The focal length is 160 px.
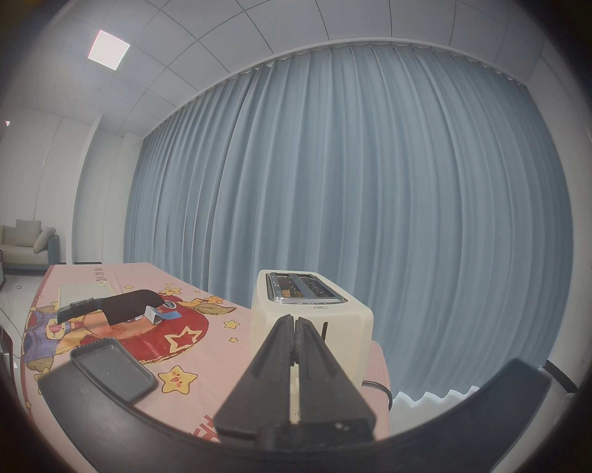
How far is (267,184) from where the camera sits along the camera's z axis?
1.006m

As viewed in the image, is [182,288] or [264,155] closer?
[182,288]

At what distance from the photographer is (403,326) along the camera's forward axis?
0.703 metres

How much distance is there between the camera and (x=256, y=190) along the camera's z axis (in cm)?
108.7

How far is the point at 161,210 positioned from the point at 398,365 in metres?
2.642

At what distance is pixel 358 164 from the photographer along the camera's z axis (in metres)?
0.825

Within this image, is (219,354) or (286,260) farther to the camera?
(286,260)

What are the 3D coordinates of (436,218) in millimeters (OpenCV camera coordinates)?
(746, -95, 674)

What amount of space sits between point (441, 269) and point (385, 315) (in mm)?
394

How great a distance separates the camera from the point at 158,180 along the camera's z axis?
5.503 ft

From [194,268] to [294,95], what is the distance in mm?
1674

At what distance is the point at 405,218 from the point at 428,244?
0.186m

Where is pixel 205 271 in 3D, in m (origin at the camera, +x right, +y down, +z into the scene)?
(-0.728, 0.286, 1.173)

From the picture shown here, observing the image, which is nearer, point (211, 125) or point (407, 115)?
point (407, 115)

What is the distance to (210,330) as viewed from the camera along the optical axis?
12.08 inches

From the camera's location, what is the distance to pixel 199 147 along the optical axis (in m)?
1.335

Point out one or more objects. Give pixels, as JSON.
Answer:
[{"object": "bread", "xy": [286, 294]}, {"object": "black cord", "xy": [385, 389]}]

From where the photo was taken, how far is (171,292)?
45.7cm
